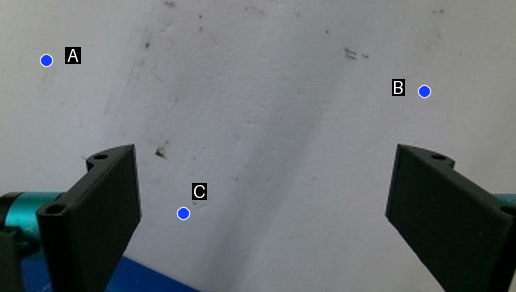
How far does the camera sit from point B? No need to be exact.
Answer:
approx. 23 centimetres
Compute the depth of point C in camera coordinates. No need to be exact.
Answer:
approx. 24 centimetres
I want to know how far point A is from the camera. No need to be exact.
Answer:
approx. 24 centimetres
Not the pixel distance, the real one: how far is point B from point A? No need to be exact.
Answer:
approx. 26 centimetres
